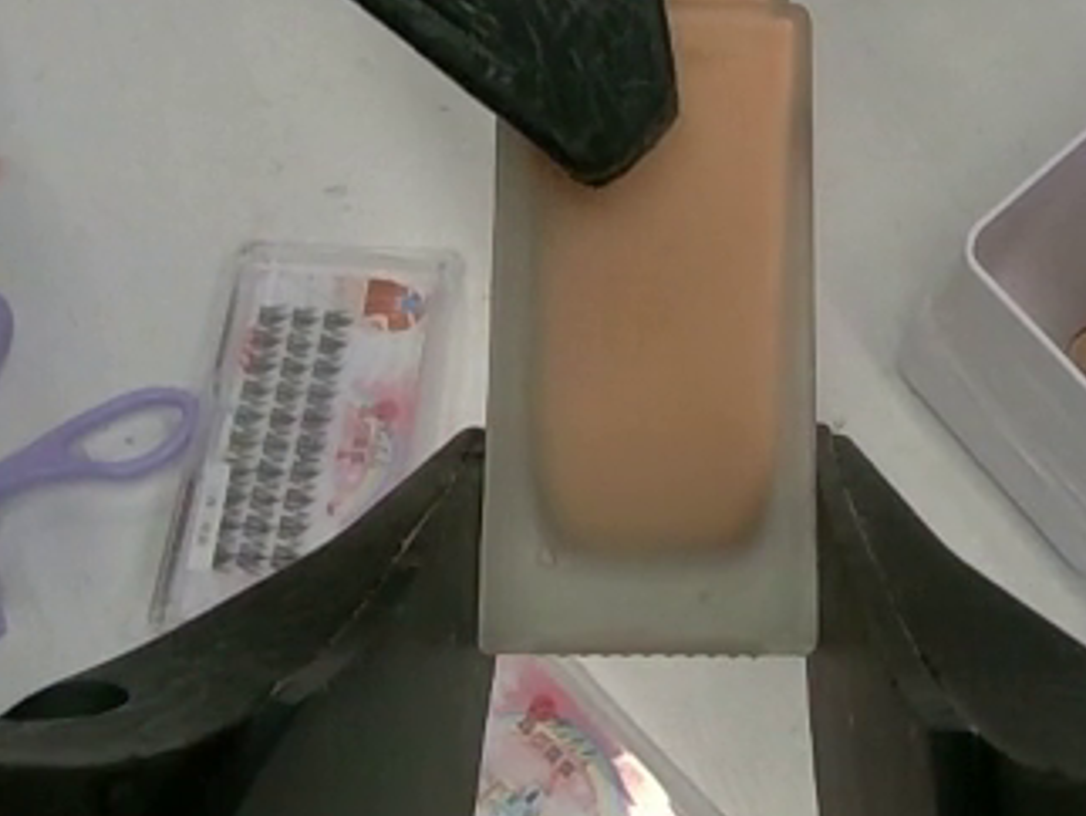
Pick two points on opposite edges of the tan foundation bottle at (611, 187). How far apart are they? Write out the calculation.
Real size ≈ 3.0 cm
Edge pixels: (500, 187), (811, 187)
Size in the image = 811 − 500 = 311 px
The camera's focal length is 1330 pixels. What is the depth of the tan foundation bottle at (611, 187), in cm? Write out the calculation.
Depth = focal length × real size ÷ size in the image = 1330 × 3.0 ÷ 311 = 12.8 cm
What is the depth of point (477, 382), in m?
0.383
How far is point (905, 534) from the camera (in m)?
0.111
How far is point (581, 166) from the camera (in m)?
0.117
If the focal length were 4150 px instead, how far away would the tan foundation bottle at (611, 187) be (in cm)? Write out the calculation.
Depth = focal length × real size ÷ size in the image = 4150 × 3.0 ÷ 311 = 40.0 cm
